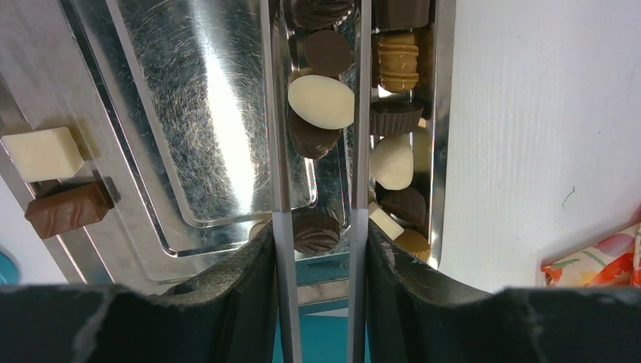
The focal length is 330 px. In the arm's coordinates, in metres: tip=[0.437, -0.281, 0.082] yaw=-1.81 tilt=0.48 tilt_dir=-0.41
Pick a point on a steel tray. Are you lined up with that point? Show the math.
Steel tray: at (189, 113)
Where the gripper would land: (312, 169)
Gap right in the image ≈ -0.071 m
Gap up in the image ≈ 0.038 m
Image right, in the arm's axes = (cos(yaw), sin(yaw)) = (cos(-1.81), sin(-1.81)) = (-0.237, -0.972)
Image up, in the arm's axes = (-sin(yaw), cos(yaw)) = (0.972, -0.237)
Move = gap right · image right + gap up · image up = -0.071 · (-0.237, -0.972) + 0.038 · (0.972, -0.237) = (0.054, 0.060) m
New position = tip + move = (0.437, -0.281) + (0.054, 0.060) = (0.491, -0.221) m
Length of the move = √(0.054² + 0.060²) = 0.081 m
Lined up (within 0.02 m)? 0.081 ≥ 0.02, so no
